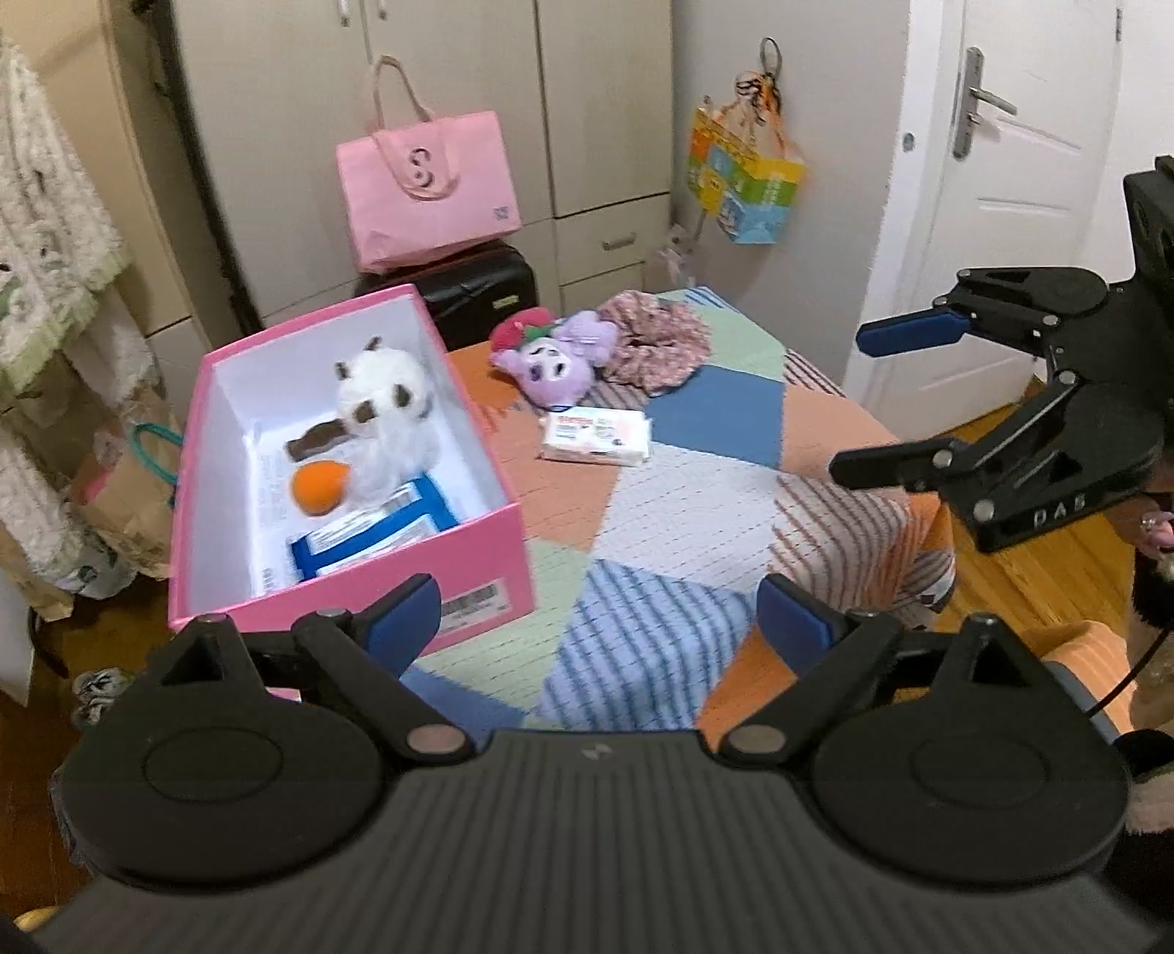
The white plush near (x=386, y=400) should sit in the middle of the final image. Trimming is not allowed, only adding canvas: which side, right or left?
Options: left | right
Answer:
left
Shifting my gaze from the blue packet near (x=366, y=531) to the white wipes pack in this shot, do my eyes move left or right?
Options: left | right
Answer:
right
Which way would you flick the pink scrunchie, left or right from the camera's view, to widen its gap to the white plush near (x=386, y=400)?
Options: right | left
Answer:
right
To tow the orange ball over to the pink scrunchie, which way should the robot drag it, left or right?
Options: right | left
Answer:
right
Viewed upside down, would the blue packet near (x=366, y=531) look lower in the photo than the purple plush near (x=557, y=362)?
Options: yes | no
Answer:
no
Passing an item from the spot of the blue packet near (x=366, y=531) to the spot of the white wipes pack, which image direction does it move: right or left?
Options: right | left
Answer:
right
